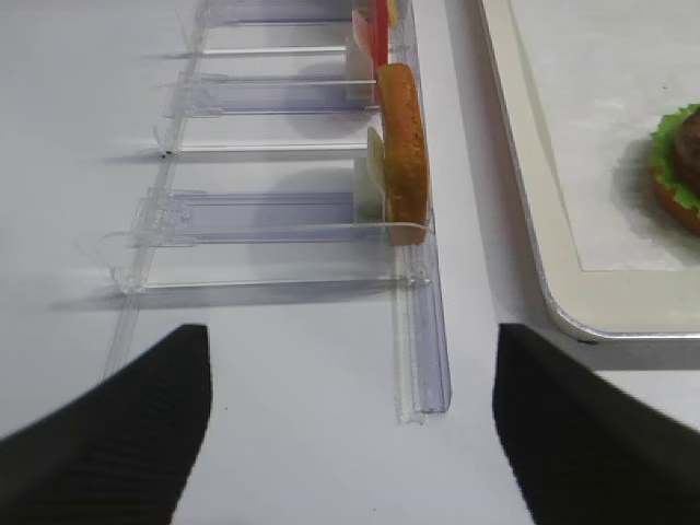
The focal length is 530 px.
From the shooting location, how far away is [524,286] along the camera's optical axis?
346 millimetres

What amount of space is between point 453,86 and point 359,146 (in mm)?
99

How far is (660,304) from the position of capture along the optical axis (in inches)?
12.88

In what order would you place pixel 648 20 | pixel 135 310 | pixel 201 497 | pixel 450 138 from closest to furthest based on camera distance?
pixel 201 497, pixel 135 310, pixel 450 138, pixel 648 20

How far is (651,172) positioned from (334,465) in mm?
279

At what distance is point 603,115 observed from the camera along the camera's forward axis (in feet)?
1.370

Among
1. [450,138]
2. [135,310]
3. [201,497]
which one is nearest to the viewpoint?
[201,497]

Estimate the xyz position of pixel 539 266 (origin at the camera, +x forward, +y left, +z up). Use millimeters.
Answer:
(328, -115, -17)

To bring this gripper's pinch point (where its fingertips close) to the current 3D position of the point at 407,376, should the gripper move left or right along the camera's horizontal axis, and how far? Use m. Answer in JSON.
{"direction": "right", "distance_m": 0.032}

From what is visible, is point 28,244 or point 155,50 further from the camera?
point 155,50

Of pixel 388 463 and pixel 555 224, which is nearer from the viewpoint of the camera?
pixel 388 463

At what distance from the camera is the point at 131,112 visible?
0.439 metres

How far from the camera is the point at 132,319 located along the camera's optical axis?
339 mm

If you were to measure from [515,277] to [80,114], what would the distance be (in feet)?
1.188

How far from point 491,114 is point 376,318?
199mm

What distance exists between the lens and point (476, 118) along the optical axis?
425 millimetres

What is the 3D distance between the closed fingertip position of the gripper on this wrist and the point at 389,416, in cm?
19.7

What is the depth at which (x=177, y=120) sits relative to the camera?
0.432 m

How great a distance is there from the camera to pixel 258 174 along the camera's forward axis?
40.2 centimetres

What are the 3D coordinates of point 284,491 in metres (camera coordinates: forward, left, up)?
(0.284, 0.035, -0.134)

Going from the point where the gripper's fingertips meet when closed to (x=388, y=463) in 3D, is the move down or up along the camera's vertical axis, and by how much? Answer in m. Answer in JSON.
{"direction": "down", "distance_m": 0.093}

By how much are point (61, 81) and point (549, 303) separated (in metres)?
0.428

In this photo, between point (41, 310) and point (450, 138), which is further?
point (450, 138)

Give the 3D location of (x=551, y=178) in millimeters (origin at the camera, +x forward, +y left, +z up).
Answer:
(370, -138, 41)

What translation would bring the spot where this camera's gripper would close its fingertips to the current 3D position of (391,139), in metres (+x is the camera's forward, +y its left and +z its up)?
(0.166, -0.020, 0.081)

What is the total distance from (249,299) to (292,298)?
0.027 metres

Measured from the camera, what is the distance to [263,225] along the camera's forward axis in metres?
0.376
